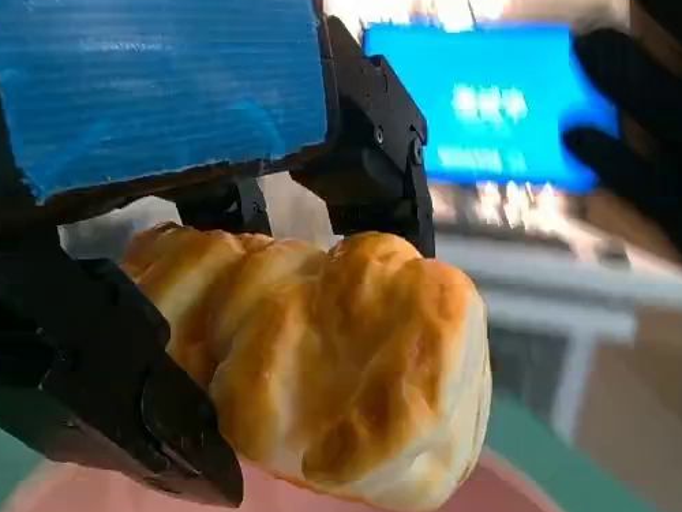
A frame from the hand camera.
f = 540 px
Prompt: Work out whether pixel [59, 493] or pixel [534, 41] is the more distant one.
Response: pixel [534, 41]

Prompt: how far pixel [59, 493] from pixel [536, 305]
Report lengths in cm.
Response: 100.9

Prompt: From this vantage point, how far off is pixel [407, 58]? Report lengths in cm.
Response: 118.3

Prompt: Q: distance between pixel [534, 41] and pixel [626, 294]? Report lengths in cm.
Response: 56.3

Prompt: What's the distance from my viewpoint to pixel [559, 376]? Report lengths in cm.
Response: 118.6

